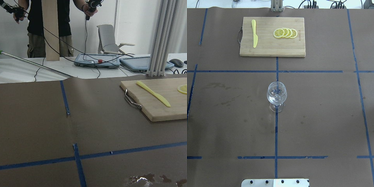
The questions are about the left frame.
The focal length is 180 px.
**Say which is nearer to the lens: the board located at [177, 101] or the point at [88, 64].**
board located at [177, 101]

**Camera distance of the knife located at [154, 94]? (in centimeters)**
58.6

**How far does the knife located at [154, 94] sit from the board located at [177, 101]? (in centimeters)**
7.0

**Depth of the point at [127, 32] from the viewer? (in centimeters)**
269.3

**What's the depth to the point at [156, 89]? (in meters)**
0.623

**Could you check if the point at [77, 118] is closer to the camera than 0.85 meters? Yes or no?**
yes

